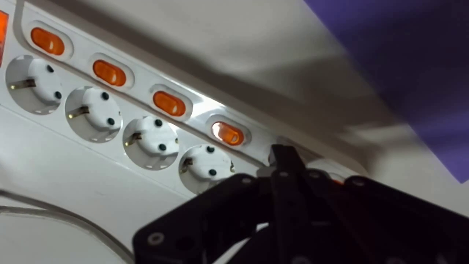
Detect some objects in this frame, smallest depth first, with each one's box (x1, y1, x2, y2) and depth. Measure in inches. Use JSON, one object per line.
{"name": "purple sheet", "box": [305, 0, 469, 183], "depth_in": 7.1}
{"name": "white power strip", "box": [0, 0, 281, 248], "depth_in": 7.4}
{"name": "grey cable", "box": [0, 189, 134, 264], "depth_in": 10.2}

